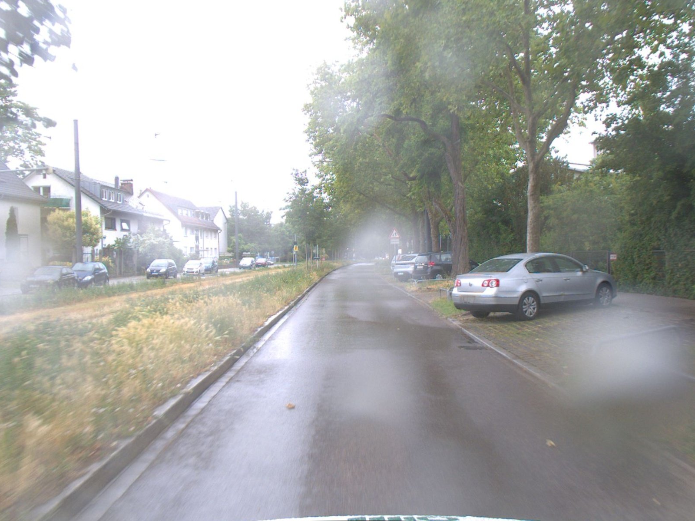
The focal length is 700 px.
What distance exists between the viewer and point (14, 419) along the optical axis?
547 cm

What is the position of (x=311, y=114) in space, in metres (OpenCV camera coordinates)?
(-2.45, -9.56, 48.26)

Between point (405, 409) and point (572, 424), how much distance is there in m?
1.66

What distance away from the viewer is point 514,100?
22319mm

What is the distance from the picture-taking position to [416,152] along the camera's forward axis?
35.8 metres

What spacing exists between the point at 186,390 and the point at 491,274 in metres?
9.90

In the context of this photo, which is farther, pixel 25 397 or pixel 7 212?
pixel 7 212

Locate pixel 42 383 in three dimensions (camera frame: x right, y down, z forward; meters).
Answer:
(-2.45, 0.94, 5.72)

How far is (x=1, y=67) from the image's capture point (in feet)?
18.0

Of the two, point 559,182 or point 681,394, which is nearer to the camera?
point 681,394

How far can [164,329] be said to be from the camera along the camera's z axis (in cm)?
962

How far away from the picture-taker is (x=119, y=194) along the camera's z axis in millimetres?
76553

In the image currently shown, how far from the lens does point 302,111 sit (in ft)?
158

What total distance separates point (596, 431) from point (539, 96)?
16182 millimetres

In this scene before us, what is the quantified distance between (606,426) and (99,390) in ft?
15.1

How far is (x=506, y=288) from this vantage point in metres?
15.7

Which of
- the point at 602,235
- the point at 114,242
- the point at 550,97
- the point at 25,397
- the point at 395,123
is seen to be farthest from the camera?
the point at 114,242

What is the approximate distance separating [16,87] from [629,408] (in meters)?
6.11

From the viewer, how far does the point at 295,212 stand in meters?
47.9

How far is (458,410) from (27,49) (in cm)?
508

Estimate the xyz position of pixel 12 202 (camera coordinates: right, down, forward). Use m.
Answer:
(-27.47, -4.54, 58.33)

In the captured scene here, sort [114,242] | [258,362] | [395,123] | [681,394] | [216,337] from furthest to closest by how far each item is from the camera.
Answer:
[114,242], [395,123], [216,337], [258,362], [681,394]

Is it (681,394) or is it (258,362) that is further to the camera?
(258,362)
